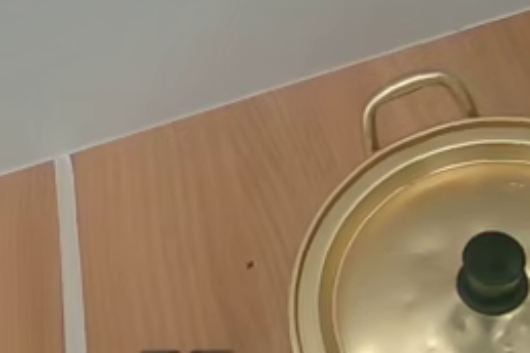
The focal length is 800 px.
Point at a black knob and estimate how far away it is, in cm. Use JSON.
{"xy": [491, 278], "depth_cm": 29.7}
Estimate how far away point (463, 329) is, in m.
0.313
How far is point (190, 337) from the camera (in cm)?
42.6
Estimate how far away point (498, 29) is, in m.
0.488
